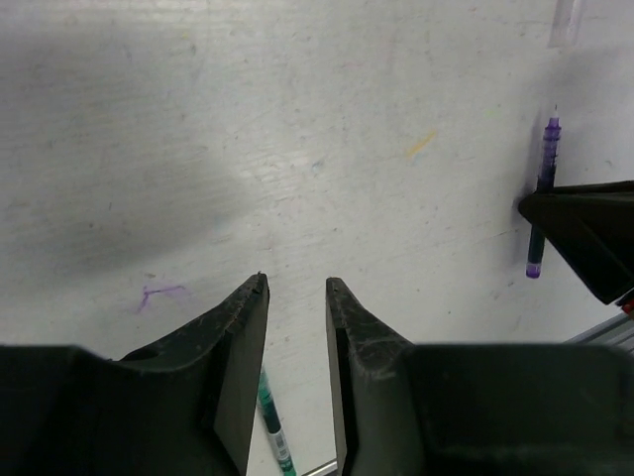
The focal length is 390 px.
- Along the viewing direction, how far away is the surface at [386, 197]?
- about 22.1 centimeters
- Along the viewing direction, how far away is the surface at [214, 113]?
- about 16.4 centimeters
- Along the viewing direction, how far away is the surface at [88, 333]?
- about 18.0 centimeters
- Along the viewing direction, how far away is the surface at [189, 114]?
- about 16.1 centimeters
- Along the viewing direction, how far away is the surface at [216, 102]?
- about 16.3 centimeters
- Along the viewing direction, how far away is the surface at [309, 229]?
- about 20.8 centimeters
